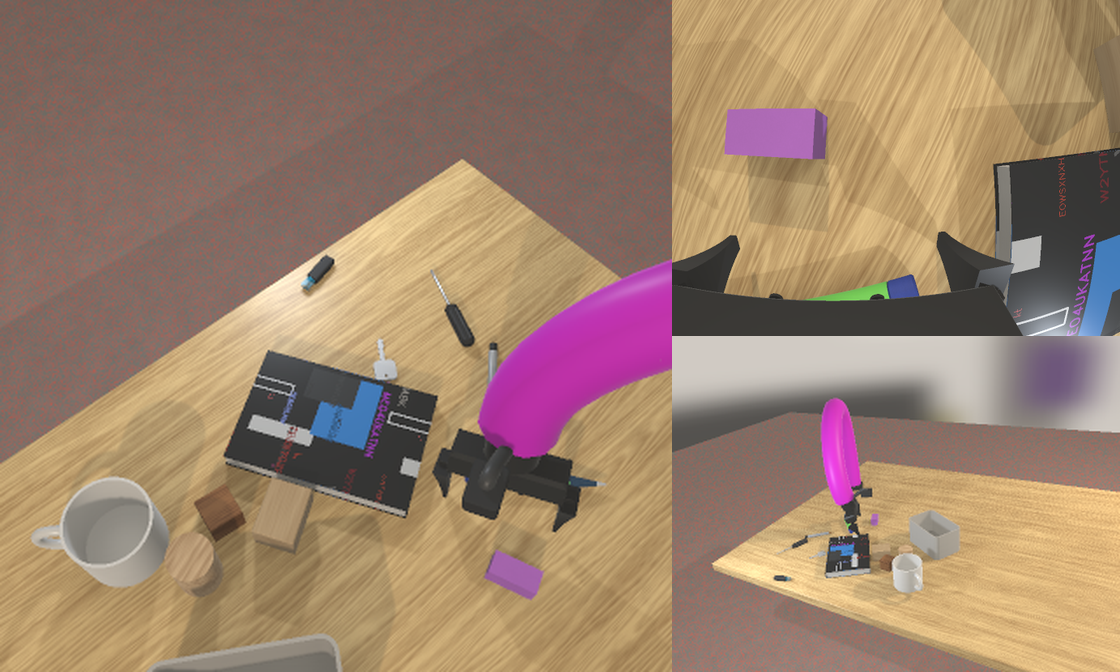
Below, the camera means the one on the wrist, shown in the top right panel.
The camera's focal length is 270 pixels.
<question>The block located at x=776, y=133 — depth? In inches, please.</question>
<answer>around 4.5 in</answer>
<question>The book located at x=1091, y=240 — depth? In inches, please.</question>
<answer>around 5.0 in</answer>
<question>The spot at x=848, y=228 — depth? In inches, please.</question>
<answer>around 5.6 in</answer>
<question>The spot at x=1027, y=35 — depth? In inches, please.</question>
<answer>around 5.7 in</answer>
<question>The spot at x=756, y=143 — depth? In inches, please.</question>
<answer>around 4.5 in</answer>
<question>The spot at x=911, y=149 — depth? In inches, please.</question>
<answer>around 5.6 in</answer>
